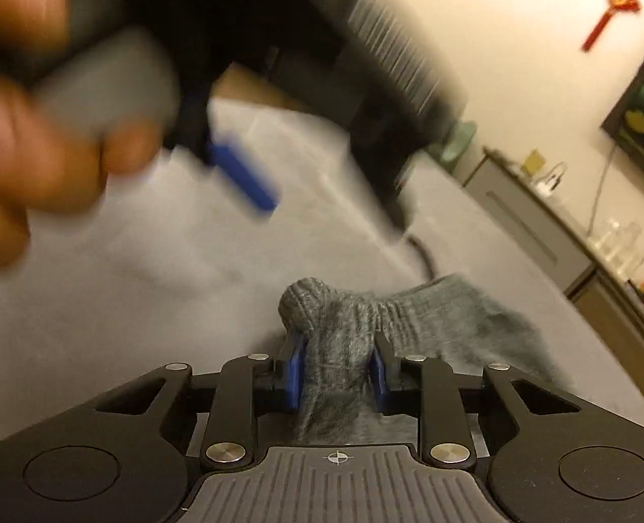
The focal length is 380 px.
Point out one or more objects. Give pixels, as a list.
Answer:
- pale sheet (105, 301)
- bunched grey sock (334, 338)

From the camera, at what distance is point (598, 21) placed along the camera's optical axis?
1.085 metres

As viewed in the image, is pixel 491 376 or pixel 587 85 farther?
pixel 587 85

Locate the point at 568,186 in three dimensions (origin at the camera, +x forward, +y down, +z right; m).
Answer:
(1.323, -0.319, 1.025)

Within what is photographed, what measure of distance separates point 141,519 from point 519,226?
136.2 cm

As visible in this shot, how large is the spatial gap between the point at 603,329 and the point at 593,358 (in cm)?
92.0

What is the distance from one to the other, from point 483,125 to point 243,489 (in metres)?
1.836

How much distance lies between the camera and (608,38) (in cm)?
107.8

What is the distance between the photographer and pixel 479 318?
201 millimetres

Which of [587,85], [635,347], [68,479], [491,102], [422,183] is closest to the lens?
[68,479]

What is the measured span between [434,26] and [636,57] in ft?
3.517

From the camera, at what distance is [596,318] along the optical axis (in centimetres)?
98.6

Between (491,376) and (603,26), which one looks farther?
(603,26)

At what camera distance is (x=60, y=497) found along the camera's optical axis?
1.71 inches

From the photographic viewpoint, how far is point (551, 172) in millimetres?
1333

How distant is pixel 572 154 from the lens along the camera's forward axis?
4.250 feet

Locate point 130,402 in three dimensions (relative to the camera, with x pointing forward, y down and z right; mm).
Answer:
(75, 32, -44)

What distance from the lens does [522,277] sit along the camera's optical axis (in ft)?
1.160
